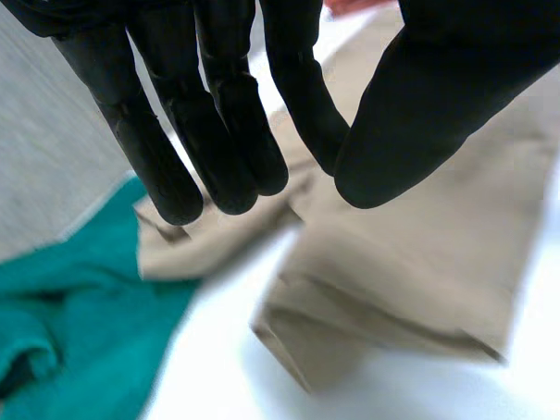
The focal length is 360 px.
[request] Would you say the spot at (217, 326) sits under 20 centimetres away from the camera?
[reply] no
[request] How far is the spot at (355, 349) from where the picture was taken in cm? Number only.
[reply] 22.5
[request] Depth of the spot at (289, 376) from the viewer in cm? Number only.
[reply] 23.1
[request] How far is the spot at (58, 377) from me, looking through this camera in cm? Number only.
[reply] 29.3
[request] Camera-to-spot at (323, 296) range in cm? Number only.
[reply] 25.8
[request] Please report the distance between the lens and the spot at (8, 204). (Unit: cm) Number only.
[reply] 65.2
